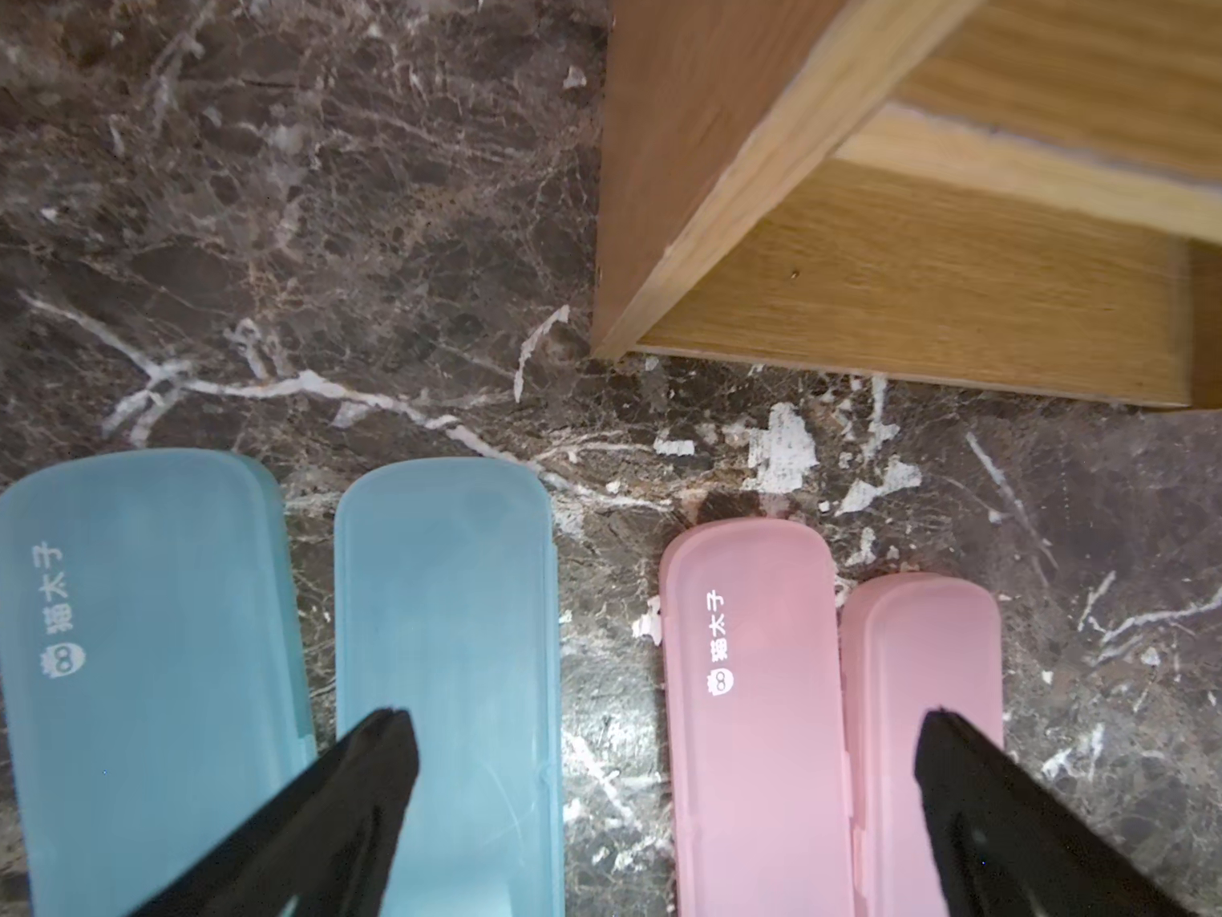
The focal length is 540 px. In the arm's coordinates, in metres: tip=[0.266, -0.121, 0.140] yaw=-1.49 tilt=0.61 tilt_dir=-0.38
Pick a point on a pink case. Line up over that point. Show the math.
Pink case: pixel (747, 574)
Where the gripper would land: (569, 587)
Gap right in the picture ≈ 0.070 m
Gap up in the picture ≈ 0.004 m
Picture right, in the arm's axes = (cos(yaw), sin(yaw)) = (cos(-1.49), sin(-1.49)) = (0.081, -0.997)
Picture up, in the arm's axes = (-sin(yaw), cos(yaw)) = (0.997, 0.081)
Move = gap right × picture right + gap up × picture up = 0.070 × (0.081, -0.997) + 0.004 × (0.997, 0.081) = (0.010, -0.069) m
Goal = tip + move = (0.266, -0.121) + (0.010, -0.069) = (0.276, -0.190) m
Length of the move = √(0.010² + (-0.069)²) = 0.070 m
Already lined up (within 0.02 m)? 0.070 ≥ 0.02, so no
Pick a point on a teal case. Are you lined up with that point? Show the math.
Teal case: pixel (443, 527)
Where the gripper would land: (569, 587)
Gap right in the picture ≈ -0.047 m
Gap up in the picture ≈ 0.026 m
Picture right, in the arm's axes = (cos(yaw), sin(yaw)) = (cos(-1.49), sin(-1.49)) = (0.081, -0.997)
Picture up, in the arm's axes = (-sin(yaw), cos(yaw)) = (0.997, 0.081)
Move = gap right × picture right + gap up × picture up = -0.047 × (0.081, -0.997) + 0.026 × (0.997, 0.081) = (0.022, 0.049) m
Goal = tip + move = (0.266, -0.121) + (0.022, 0.049) = (0.288, -0.072) m
Length of the move = √(0.022² + 0.049²) = 0.054 m
Lined up (within 0.02 m)? 0.054 ≥ 0.02, so no
